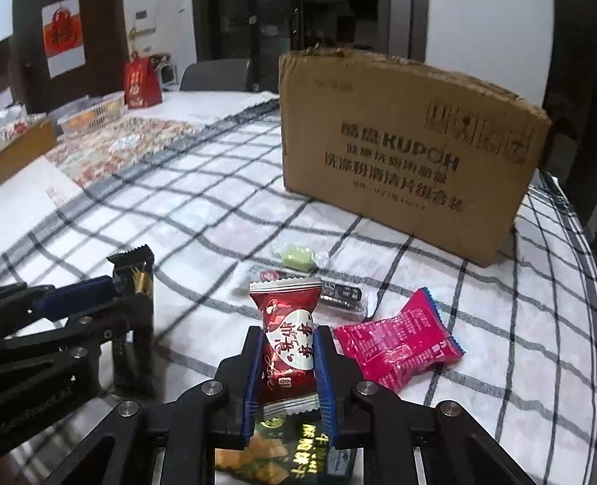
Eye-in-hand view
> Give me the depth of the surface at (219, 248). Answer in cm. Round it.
Maybe 24 centimeters.
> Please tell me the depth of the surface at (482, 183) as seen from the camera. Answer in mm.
Estimated at 182 millimeters.
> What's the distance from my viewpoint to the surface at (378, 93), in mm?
The camera is 190 millimeters from the surface at (378, 93).
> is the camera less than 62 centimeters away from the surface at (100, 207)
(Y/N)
Y.
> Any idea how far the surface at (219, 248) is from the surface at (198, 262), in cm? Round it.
2 centimeters
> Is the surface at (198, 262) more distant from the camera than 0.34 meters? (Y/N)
N.
